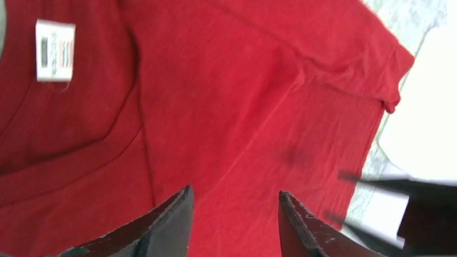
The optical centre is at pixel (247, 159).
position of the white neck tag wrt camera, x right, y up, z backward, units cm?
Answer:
-9.2, 5.8, -14.7
